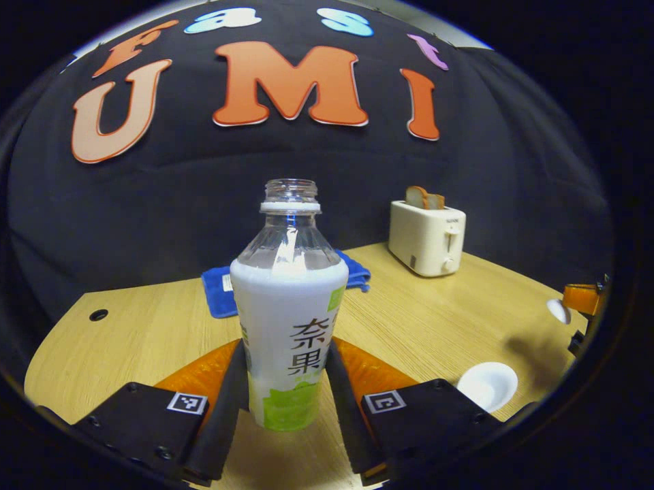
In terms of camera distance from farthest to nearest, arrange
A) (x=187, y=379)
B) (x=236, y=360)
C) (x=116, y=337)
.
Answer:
(x=116, y=337) → (x=236, y=360) → (x=187, y=379)

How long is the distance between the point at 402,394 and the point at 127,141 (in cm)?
61.9

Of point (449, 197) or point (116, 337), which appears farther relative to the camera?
point (449, 197)

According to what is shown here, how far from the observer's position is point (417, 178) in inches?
25.32

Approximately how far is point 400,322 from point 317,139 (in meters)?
0.483

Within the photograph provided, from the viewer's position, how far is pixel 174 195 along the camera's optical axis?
1.263 feet

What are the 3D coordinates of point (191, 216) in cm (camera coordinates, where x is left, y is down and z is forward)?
(30.2, -7.6, 42.0)

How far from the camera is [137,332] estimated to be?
0.837 feet

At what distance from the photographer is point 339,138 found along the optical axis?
0.492m

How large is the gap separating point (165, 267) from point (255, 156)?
38.1 centimetres

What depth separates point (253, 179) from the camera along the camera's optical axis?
0.452 m

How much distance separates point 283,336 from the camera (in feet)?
0.291

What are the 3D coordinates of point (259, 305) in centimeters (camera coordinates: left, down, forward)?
(2.8, 2.9, 8.6)

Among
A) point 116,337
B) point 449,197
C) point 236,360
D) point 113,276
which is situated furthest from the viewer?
point 449,197

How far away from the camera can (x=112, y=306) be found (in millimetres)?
307

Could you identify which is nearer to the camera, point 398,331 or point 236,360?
point 236,360

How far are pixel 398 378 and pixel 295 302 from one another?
6.8cm

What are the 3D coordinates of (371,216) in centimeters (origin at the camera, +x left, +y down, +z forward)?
(-13.2, -9.2, 62.2)

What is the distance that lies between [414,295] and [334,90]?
58.6 centimetres

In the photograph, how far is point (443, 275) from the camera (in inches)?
19.17

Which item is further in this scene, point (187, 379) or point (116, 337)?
point (116, 337)

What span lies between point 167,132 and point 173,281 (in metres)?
0.426

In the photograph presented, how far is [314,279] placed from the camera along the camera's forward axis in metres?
0.086
